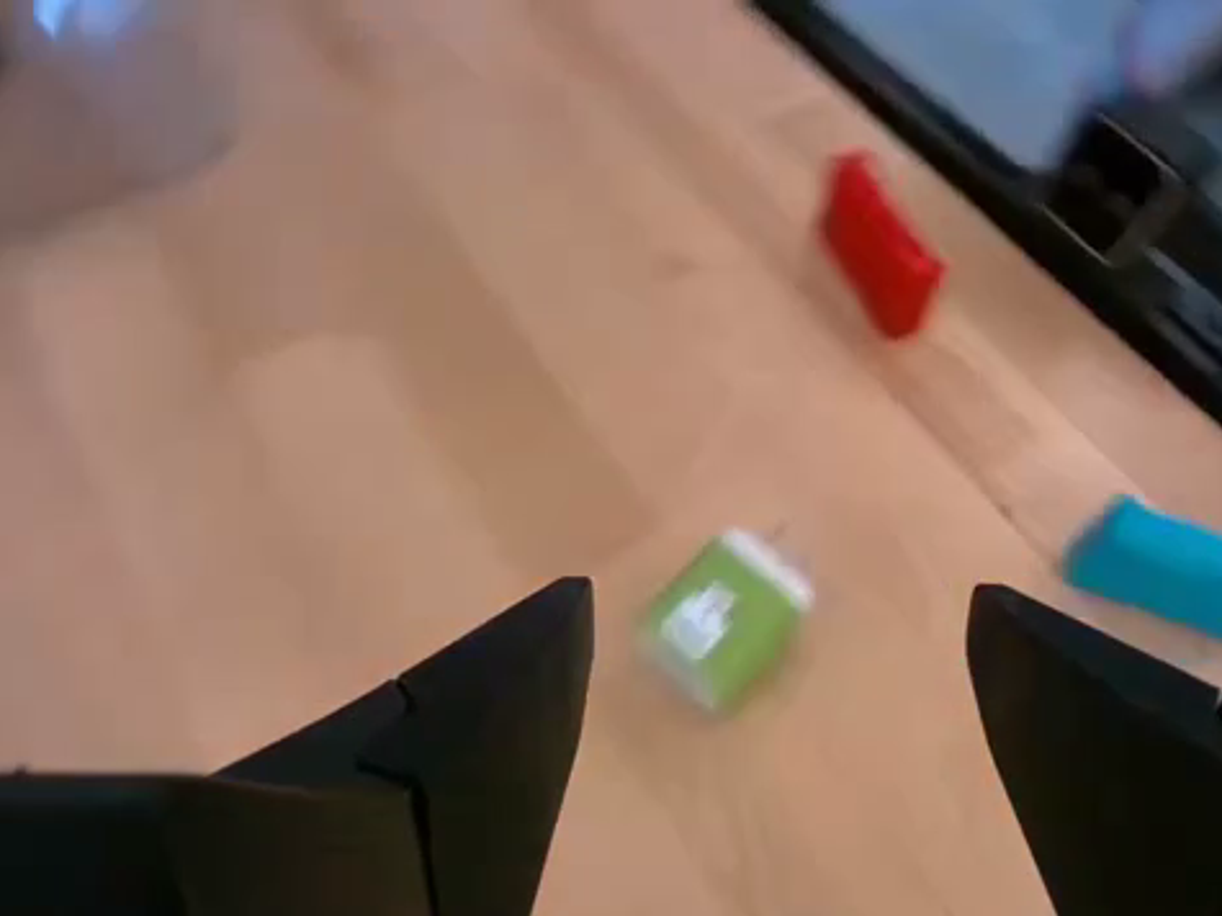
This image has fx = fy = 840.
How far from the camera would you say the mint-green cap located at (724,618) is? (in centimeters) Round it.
22
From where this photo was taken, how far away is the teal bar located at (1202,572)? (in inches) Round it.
9
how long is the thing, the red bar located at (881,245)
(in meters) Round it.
0.07
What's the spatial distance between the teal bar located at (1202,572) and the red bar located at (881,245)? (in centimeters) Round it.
15
